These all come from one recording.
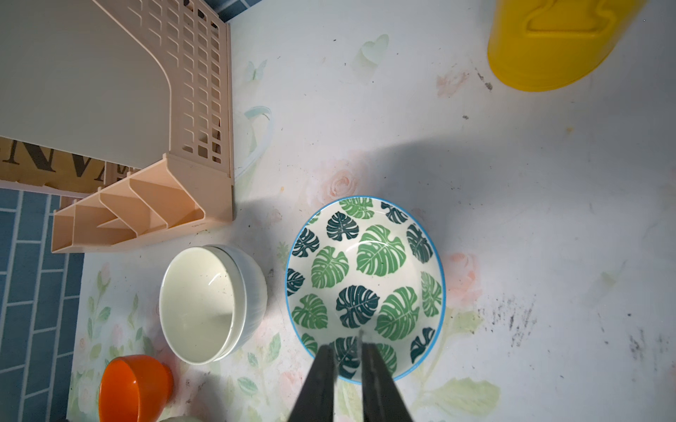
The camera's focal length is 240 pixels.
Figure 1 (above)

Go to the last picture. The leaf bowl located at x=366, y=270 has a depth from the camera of 22.3 cm.
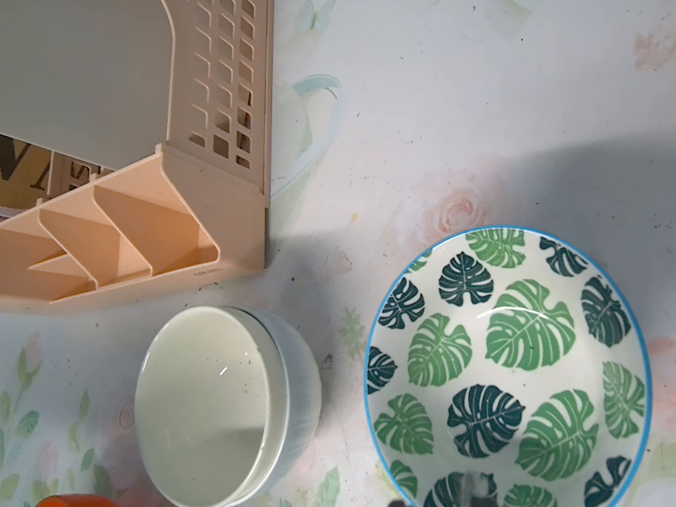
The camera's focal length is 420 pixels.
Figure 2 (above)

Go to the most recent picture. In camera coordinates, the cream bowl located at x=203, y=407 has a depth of 32.1 cm.
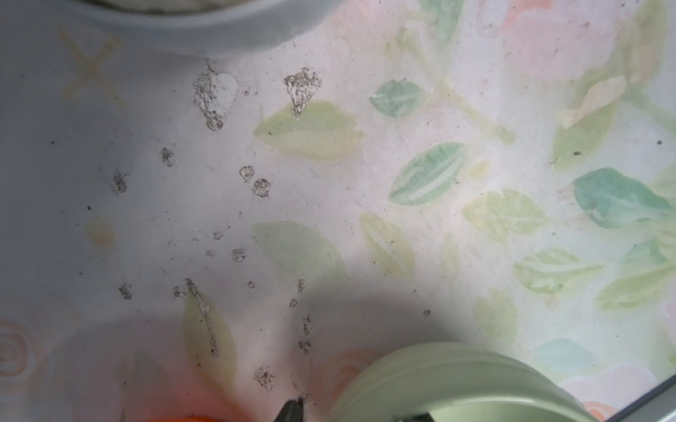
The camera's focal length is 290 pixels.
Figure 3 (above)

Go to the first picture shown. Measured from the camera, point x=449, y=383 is 21.6 cm away.
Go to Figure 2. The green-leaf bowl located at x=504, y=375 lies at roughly 20.5 cm from the camera.
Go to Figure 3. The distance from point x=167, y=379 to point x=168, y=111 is 12.0 cm.
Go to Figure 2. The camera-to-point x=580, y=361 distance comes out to 18.0 cm.
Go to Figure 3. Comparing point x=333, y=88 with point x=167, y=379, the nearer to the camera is point x=333, y=88.
